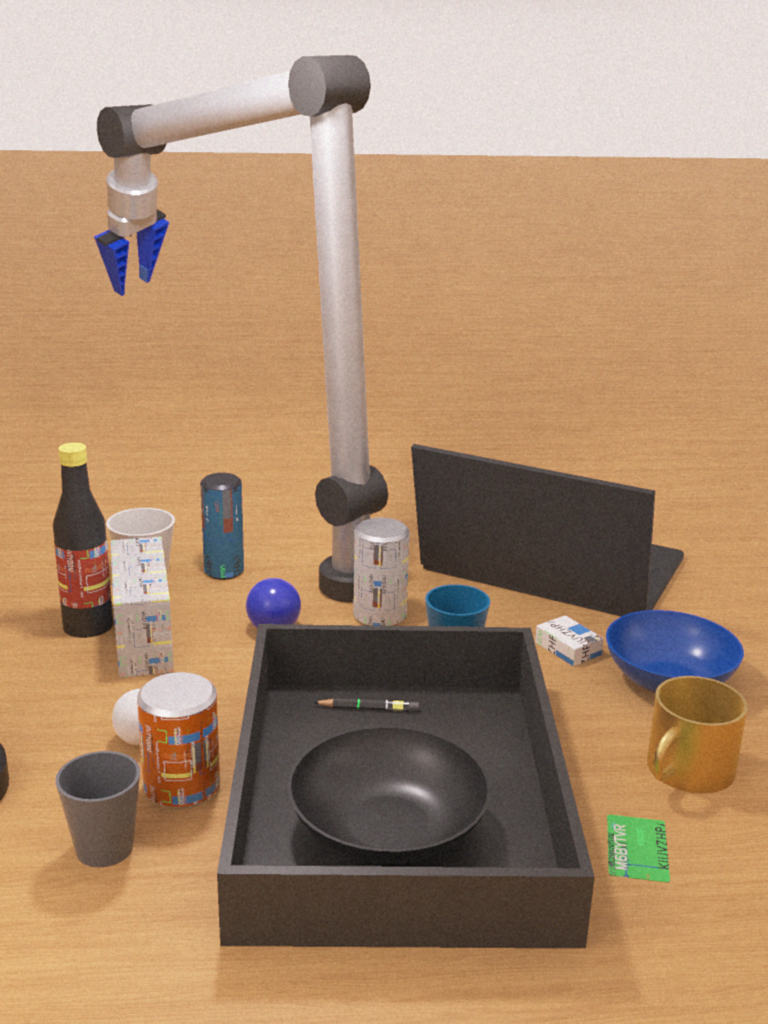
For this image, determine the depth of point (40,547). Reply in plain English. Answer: Close to 1.64 metres.
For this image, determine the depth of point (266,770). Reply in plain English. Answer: Close to 1.18 metres.
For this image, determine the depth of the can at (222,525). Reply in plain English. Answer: Close to 1.53 metres.
